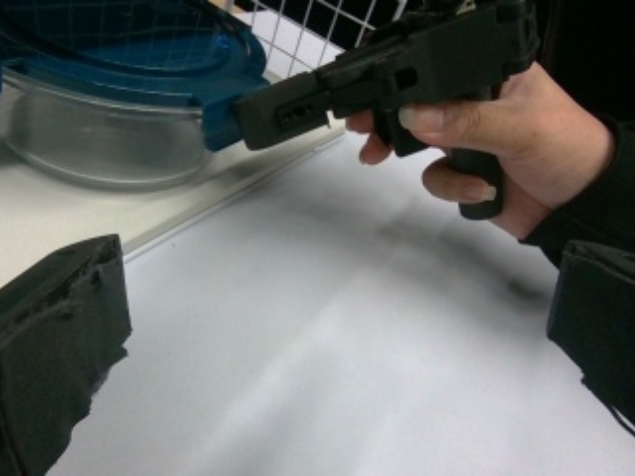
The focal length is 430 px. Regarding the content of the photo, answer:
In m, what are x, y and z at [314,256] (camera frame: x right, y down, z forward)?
(-0.002, 0.011, 0.260)

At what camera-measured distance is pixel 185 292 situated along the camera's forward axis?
20.9 cm

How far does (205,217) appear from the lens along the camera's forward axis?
25.0 cm

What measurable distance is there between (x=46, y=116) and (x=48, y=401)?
0.542 ft

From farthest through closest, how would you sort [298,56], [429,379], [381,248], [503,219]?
[298,56]
[381,248]
[503,219]
[429,379]

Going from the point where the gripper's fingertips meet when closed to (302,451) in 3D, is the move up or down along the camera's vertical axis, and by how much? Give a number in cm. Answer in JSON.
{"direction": "down", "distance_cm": 8.0}

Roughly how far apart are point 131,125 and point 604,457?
28.8cm

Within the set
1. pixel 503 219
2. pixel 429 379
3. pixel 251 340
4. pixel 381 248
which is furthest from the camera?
pixel 381 248

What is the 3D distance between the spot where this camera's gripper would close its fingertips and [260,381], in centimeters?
9.9

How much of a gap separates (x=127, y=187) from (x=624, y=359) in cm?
22.1

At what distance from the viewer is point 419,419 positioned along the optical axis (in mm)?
205

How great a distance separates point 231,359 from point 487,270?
8.04 inches

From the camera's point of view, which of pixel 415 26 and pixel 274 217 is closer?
pixel 415 26

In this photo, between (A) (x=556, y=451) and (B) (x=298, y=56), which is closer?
(A) (x=556, y=451)

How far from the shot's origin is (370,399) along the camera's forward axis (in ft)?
0.67

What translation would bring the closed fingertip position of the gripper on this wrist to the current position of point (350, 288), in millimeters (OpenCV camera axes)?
(14, 22, 138)

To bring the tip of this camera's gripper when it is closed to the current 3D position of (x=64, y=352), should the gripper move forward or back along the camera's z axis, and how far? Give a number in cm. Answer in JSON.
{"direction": "back", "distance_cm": 5.0}

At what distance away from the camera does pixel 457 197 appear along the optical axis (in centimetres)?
23.9

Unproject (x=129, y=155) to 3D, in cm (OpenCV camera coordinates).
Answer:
(-9.2, -4.0, 20.6)

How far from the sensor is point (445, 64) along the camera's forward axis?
178mm

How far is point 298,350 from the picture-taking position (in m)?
0.21

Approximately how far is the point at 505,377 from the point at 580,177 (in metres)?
0.11

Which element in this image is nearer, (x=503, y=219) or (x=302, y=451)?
(x=302, y=451)

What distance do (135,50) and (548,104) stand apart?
0.20m

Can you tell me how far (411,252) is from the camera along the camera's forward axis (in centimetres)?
29.8

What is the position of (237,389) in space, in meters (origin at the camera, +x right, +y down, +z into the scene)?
(-0.035, 0.065, 0.183)

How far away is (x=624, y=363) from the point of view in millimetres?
76
